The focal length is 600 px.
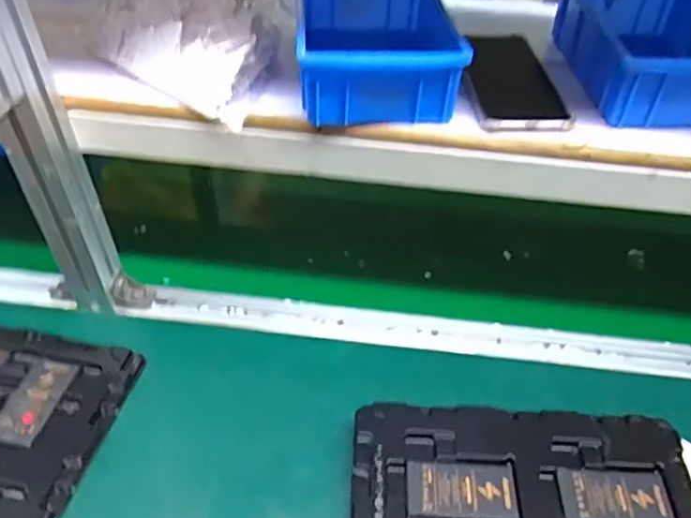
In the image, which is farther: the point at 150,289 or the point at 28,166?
the point at 150,289

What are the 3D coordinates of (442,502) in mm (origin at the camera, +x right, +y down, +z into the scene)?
(75, 190, 464)

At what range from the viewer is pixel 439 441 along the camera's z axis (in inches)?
19.59

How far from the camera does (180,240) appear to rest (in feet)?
3.32

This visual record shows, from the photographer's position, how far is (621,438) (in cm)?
49.9

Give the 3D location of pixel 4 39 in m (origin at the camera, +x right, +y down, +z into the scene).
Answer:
(-0.244, -0.157, 0.439)

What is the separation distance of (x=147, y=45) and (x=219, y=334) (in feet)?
0.91

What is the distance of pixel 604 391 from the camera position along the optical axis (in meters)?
0.56

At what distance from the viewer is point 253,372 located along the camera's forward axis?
0.57m

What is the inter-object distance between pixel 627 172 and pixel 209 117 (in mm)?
351

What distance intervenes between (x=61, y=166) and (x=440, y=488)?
0.41 metres

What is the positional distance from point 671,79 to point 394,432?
0.36 metres

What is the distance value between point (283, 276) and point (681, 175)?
406 mm

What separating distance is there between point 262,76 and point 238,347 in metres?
0.26

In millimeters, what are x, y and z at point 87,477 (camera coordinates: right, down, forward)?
(-215, 183, 509)

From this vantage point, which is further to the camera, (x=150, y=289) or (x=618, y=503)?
(x=150, y=289)

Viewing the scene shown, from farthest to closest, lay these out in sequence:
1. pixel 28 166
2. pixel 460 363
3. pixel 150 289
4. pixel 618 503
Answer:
1. pixel 150 289
2. pixel 460 363
3. pixel 28 166
4. pixel 618 503

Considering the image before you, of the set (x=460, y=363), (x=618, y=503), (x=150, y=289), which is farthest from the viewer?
(x=150, y=289)

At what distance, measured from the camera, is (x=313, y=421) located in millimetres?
535

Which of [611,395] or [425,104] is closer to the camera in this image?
[425,104]

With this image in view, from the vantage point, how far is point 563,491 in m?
0.47

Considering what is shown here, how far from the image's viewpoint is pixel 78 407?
549mm

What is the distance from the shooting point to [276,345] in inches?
23.23
